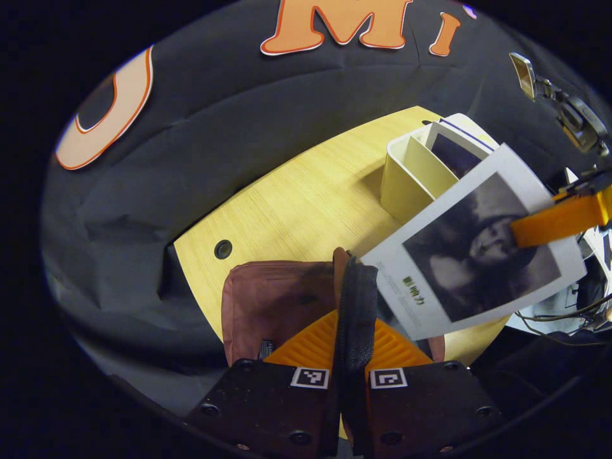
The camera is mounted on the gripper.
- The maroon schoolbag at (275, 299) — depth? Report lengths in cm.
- 35.4 cm.
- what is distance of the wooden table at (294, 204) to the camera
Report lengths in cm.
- 53.3 cm.
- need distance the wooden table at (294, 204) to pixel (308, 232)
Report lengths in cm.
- 10.1 cm.
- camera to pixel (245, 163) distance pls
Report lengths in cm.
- 47.2 cm.
